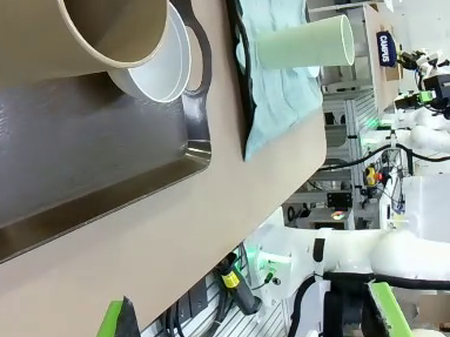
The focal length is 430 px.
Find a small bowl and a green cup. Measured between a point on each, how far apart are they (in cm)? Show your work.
Small bowl: pixel (158, 80), depth ≈ 44.8 cm
Green cup: pixel (318, 44), depth ≈ 67.8 cm
Gap across the image ≈ 24.7 cm
Depth gap = 67.8 − 44.8 = 23.0 cm
Distance = √(gap across the image² + depth gap²) = √(24.7² + 23.0²) = 33.8 cm
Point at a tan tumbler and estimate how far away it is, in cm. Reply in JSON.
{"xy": [81, 9], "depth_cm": 27.4}
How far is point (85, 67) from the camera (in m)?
0.215
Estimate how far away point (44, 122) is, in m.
0.353
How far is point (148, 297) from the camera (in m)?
0.471
